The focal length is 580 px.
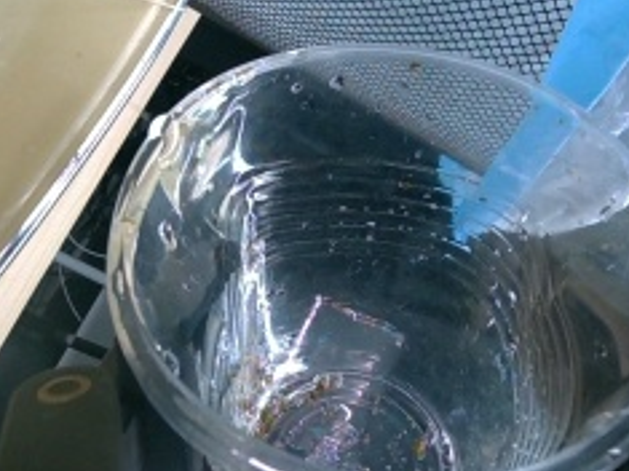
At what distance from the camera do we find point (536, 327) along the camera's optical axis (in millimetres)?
117

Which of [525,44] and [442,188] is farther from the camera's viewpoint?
[525,44]

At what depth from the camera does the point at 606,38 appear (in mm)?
162

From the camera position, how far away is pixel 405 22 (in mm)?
210

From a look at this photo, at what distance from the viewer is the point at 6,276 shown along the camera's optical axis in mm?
407

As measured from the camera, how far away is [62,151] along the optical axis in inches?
4.53

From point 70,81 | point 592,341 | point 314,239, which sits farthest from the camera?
point 314,239

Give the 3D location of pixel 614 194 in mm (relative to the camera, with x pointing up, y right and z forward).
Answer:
(7, 48, 91)

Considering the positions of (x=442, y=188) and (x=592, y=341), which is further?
(x=442, y=188)

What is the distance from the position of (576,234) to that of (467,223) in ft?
0.11

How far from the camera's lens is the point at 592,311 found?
9.4 cm

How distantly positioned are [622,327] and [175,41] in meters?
0.47

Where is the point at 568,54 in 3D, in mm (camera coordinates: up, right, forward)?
(54, 76, 171)

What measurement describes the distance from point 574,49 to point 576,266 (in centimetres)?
9.6

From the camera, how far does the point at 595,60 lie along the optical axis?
0.547 feet

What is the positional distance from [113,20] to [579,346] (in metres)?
0.11

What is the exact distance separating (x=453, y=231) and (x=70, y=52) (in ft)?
0.30

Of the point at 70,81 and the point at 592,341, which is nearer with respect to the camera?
the point at 592,341

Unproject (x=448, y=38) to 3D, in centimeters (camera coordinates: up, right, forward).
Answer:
(7.0, 4.8, 20.5)

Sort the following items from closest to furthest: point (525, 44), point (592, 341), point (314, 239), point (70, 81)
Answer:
1. point (592, 341)
2. point (70, 81)
3. point (314, 239)
4. point (525, 44)

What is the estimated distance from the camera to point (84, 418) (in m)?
0.06

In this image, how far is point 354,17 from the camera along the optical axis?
0.715 ft
